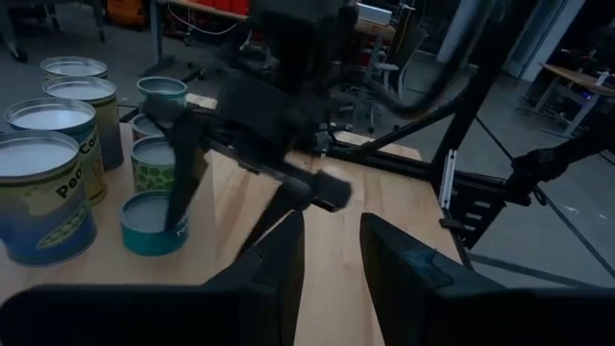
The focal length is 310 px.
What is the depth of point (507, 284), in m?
1.797
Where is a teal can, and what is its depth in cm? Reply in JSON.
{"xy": [150, 240], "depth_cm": 29.4}
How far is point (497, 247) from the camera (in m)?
2.051
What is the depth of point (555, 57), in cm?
519.8
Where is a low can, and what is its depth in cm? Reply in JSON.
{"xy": [152, 152], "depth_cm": 35.3}
